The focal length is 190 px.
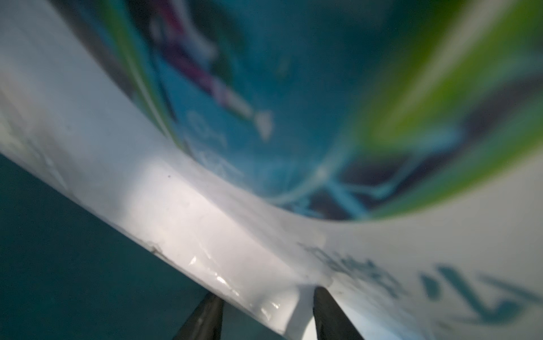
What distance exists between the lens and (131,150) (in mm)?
71

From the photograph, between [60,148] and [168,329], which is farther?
[168,329]

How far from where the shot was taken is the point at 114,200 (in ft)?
0.25

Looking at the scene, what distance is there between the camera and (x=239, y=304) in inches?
3.45

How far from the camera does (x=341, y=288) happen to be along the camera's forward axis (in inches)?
3.51

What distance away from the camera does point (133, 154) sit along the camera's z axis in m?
0.07

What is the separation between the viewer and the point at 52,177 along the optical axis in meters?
0.07

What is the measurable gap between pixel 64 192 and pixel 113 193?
0.02m

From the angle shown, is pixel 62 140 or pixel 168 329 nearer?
pixel 62 140

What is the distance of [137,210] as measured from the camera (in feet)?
0.26

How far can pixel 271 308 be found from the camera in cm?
9.0

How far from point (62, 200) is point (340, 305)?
130 millimetres

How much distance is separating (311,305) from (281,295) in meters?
0.02

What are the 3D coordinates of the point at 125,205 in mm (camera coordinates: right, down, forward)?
(-58, 11, 77)

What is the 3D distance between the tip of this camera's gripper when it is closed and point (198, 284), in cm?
3.4

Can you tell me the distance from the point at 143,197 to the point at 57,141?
32mm

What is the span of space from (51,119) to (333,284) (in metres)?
0.12

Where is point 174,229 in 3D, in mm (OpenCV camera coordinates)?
(-41, 22, 82)

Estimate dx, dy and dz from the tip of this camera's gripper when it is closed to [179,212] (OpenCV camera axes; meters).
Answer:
(-0.038, -0.036, -0.014)

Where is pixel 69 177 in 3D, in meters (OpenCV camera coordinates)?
(-0.075, 0.000, 0.072)

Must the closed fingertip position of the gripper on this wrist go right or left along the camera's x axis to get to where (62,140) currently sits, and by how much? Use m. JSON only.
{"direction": "left", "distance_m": 0.073}

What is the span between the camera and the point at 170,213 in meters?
0.08
